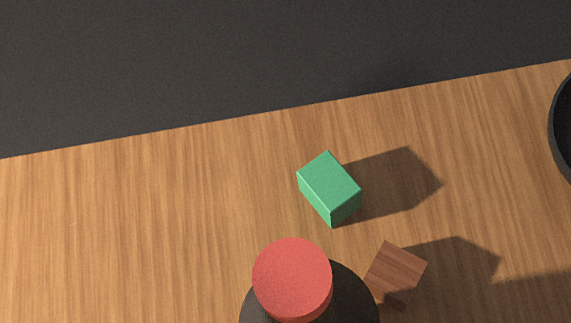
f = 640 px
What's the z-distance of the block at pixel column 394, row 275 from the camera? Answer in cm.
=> It's roughly 50.0 cm from the lens.
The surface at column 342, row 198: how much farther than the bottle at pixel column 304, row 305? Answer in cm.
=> The surface at column 342, row 198 is 28.7 cm farther back.
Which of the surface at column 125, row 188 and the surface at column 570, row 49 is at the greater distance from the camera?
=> I'd go with the surface at column 570, row 49.
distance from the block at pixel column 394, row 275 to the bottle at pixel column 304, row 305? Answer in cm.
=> That's roughly 27.8 cm.
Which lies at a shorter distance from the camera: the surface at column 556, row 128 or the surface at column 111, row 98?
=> I'd say the surface at column 556, row 128.
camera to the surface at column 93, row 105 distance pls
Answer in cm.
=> The camera is 140.6 cm from the surface at column 93, row 105.
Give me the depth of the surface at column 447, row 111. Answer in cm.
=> The depth is 59.2 cm.
